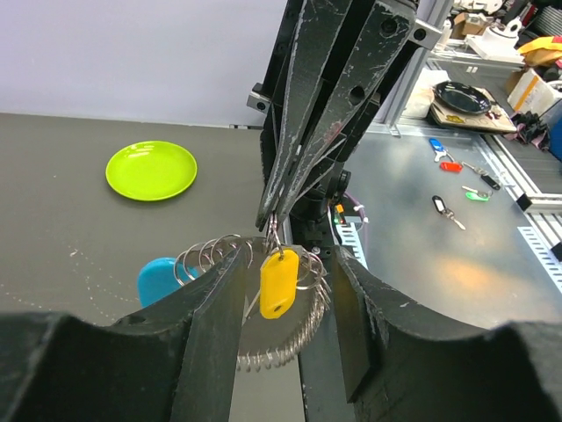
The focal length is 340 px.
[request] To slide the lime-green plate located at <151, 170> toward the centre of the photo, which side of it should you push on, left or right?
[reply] left
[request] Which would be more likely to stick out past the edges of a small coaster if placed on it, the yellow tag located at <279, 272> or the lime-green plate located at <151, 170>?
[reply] the lime-green plate
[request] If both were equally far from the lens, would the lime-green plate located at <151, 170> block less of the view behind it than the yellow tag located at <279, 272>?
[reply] no
